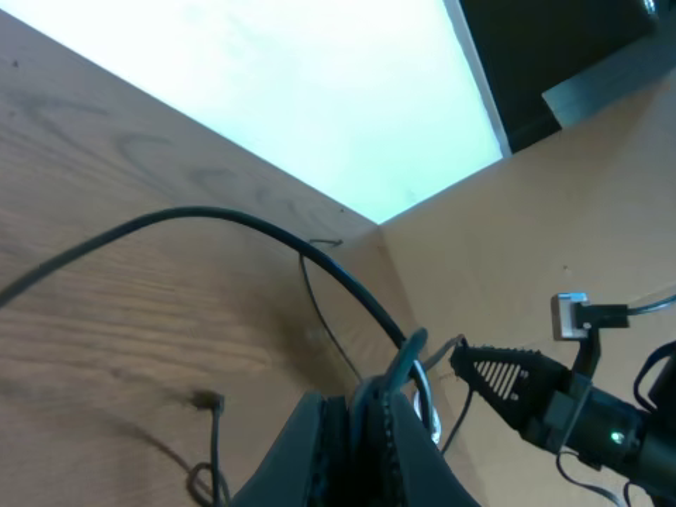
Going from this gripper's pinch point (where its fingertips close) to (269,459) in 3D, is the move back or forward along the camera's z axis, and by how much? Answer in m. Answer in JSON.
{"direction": "back", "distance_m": 0.031}

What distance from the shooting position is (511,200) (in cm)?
106.0

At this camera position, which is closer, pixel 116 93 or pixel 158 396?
pixel 158 396

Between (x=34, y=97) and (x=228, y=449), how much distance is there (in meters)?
0.356

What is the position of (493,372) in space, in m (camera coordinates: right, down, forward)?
(0.137, 0.105, 0.395)

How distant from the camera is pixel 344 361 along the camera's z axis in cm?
69.1

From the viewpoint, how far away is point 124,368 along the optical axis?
0.363 meters

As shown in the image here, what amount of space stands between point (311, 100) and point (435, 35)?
20.5cm

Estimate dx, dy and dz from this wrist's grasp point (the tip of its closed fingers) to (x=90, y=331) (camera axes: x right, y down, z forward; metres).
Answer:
(-0.190, 0.025, 0.258)

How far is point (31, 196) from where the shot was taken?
36.2cm

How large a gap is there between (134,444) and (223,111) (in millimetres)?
452

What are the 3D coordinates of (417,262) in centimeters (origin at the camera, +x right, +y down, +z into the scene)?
(20.0, 2.3, 114.1)

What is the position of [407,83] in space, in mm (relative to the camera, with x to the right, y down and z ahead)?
(114, -275, 736)

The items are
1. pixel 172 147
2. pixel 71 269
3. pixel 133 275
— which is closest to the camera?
pixel 71 269

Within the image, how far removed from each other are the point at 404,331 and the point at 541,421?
2.166 ft

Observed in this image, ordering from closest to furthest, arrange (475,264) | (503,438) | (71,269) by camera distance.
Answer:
(71,269)
(503,438)
(475,264)

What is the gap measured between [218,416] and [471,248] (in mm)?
805

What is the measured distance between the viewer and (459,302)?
1.077 meters

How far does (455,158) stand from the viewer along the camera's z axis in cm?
103.9

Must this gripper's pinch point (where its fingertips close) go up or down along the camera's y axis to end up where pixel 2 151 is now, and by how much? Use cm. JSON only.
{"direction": "up", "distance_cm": 11.2}

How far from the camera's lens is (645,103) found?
958 millimetres

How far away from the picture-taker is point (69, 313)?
34.5 centimetres

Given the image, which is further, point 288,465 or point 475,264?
point 475,264

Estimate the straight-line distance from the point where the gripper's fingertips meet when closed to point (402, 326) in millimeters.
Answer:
920

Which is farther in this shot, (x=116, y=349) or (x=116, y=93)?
(x=116, y=93)

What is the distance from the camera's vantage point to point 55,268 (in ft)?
1.154

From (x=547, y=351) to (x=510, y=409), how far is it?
682 millimetres
